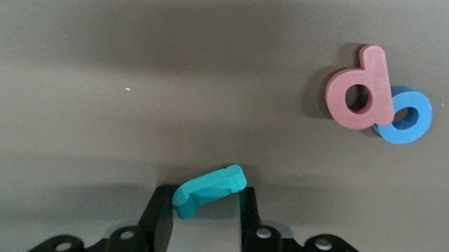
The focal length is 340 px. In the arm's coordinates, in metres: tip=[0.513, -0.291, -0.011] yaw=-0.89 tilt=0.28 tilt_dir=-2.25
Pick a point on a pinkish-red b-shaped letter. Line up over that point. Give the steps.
Pinkish-red b-shaped letter: pixel (357, 95)
Spot straight below the gripper: (204, 206)
Offset right in the image: about 0.067 m
Offset up in the image: about 0.057 m
Image right, in the arm's axes = (cos(yaw), sin(yaw)) = (cos(-0.89), sin(-0.89)) = (0.629, -0.777)
Image up, in the arm's axes = (-sin(yaw), cos(yaw)) = (0.777, 0.629)
Move = offset right * image right + offset up * image up = 0.067 * (0.629, -0.777) + 0.057 * (0.777, 0.629) = (0.086, -0.016) m
Goal = tip + move = (0.513, -0.291) + (0.086, -0.016) = (0.599, -0.307) m
Length of the move = sqrt(0.086^2 + (-0.016)^2) = 0.087 m
Lined up already (within 0.02 m)? 0.087 >= 0.02, so no
